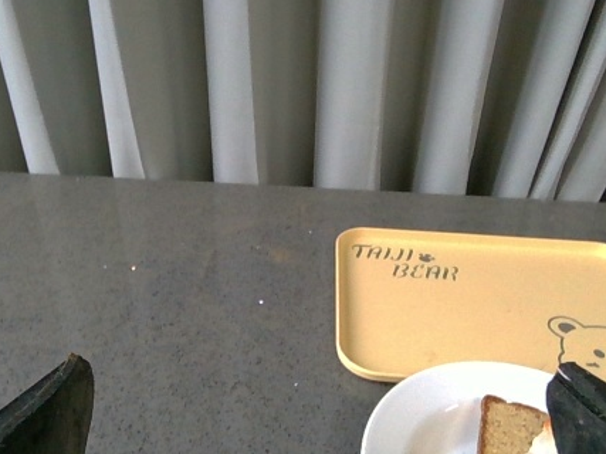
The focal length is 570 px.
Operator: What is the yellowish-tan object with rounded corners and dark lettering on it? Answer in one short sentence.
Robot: It is a tray with the words "Taiji Bear" on it.
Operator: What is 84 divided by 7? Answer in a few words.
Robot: It is 12.
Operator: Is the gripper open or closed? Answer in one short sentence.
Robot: The gripper is open, with its two fingers far apart.
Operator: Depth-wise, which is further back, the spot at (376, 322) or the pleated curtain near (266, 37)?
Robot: I'd go with the pleated curtain near (266, 37).
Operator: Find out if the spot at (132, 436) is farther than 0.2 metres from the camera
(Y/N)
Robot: Y
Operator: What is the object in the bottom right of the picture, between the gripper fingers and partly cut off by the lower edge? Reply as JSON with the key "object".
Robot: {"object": "white plate"}
